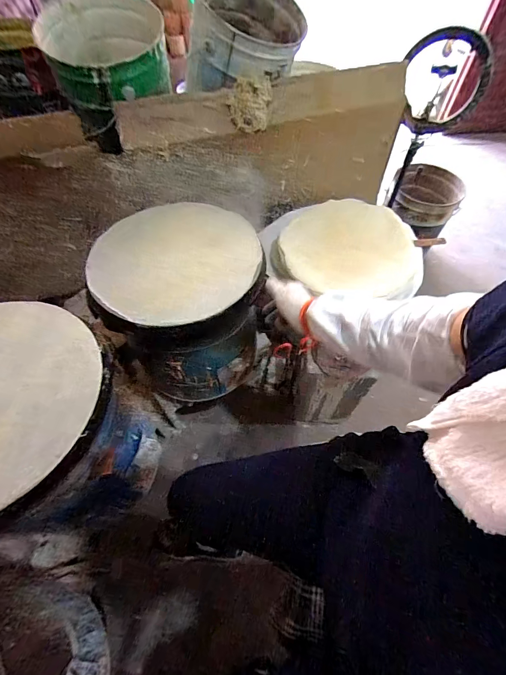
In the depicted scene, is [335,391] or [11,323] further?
[335,391]

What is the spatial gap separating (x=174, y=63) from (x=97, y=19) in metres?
1.39

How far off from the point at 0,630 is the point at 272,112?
1140 mm

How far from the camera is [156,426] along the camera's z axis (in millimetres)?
1028

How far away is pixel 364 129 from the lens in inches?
38.81

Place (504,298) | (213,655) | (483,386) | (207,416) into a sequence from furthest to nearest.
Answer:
(207,416) > (213,655) > (504,298) > (483,386)

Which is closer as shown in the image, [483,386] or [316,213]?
[483,386]

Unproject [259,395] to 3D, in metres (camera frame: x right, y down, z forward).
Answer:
(0.024, 0.210, 1.185)

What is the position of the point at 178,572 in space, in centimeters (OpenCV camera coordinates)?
(-22.6, 70.9, 98.7)

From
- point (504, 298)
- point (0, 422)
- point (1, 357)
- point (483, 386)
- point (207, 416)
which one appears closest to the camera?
point (483, 386)

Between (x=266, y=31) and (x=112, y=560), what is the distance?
1623mm

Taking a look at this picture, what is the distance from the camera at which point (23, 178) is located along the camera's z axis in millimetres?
876

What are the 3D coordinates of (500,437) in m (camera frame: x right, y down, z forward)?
(0.140, 0.057, 0.185)

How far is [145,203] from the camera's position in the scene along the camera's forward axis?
1.04m

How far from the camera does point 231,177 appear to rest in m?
1.01

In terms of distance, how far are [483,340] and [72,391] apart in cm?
56.5

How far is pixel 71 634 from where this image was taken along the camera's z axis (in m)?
0.58

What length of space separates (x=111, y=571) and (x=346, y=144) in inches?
57.41

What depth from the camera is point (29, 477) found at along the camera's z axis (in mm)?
473

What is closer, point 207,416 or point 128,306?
point 128,306

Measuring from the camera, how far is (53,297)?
4.391ft

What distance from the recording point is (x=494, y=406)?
18.6cm

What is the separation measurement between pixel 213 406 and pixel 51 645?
73.8 centimetres
